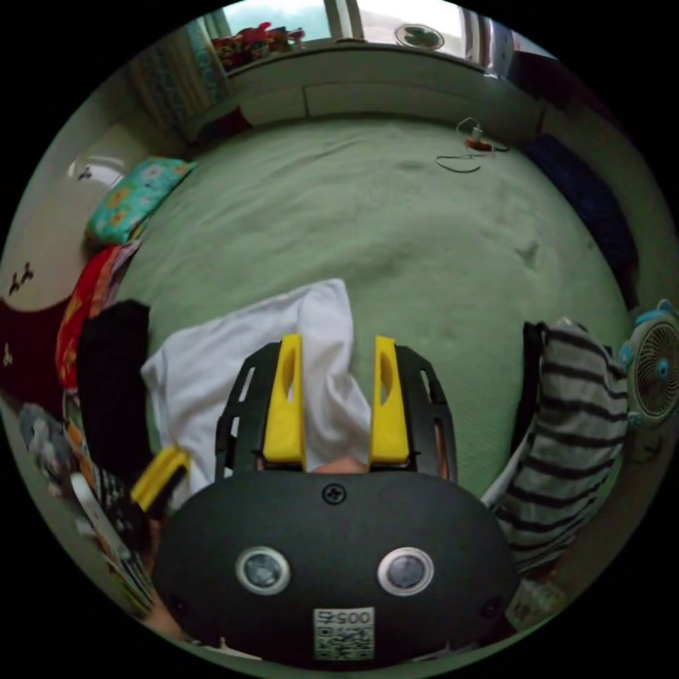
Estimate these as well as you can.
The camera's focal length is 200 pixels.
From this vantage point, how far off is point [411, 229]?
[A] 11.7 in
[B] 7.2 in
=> A
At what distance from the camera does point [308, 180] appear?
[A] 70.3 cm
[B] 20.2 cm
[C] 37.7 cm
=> C
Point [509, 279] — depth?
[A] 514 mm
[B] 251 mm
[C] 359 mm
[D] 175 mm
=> B
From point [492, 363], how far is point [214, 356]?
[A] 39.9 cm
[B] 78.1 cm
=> A
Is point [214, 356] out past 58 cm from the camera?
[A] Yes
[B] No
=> B
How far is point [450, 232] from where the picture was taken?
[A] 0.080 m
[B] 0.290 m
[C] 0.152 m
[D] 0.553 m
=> B
